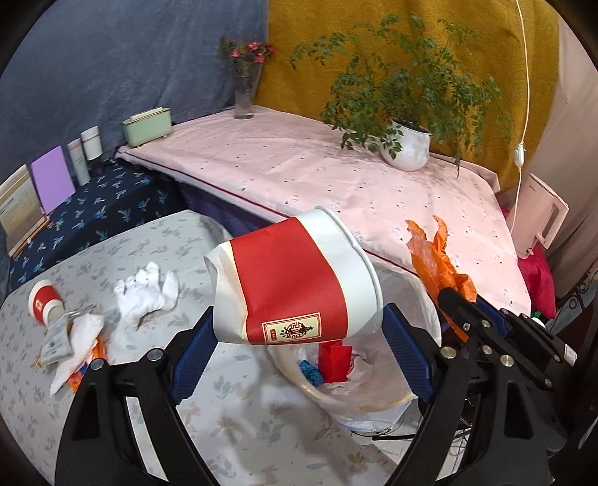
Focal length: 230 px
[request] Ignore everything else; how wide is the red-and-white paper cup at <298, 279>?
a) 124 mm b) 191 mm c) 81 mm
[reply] c) 81 mm
